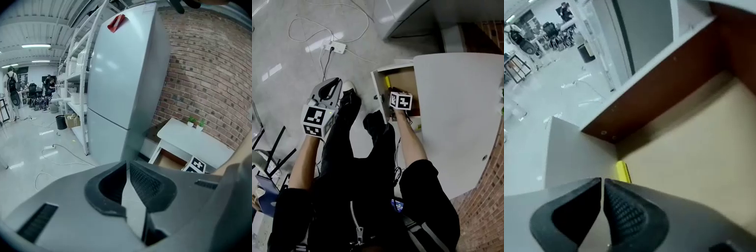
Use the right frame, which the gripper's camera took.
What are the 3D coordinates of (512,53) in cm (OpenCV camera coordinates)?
(-298.2, -200.1, 164.1)

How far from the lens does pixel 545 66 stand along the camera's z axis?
2.123m

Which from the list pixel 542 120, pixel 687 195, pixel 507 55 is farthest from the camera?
pixel 507 55

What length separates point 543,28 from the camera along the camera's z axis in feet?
8.300

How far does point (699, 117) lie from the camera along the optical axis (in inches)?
7.08

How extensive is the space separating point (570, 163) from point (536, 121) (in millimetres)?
1350

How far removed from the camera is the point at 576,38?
76.86 inches

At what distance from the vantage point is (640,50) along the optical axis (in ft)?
0.980

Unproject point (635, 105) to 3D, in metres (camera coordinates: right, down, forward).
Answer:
(0.009, -0.031, 0.177)

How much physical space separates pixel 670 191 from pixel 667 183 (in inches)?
0.55

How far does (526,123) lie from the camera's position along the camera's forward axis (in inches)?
42.05

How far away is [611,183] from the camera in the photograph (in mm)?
95

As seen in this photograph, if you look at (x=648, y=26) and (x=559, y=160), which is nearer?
(x=559, y=160)

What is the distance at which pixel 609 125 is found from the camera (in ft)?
0.640

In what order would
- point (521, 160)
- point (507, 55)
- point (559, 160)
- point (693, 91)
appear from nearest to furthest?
point (559, 160) < point (693, 91) < point (521, 160) < point (507, 55)

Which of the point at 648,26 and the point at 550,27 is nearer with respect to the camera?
the point at 648,26

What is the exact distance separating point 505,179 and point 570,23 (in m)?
1.993

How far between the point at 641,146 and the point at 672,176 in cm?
7.7

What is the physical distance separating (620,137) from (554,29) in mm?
5161

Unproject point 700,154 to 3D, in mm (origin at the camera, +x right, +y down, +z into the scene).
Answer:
(109, 43, 164)

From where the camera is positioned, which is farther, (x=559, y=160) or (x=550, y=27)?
(x=550, y=27)

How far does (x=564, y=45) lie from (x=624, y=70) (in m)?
3.510

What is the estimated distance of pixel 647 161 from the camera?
20.4 centimetres
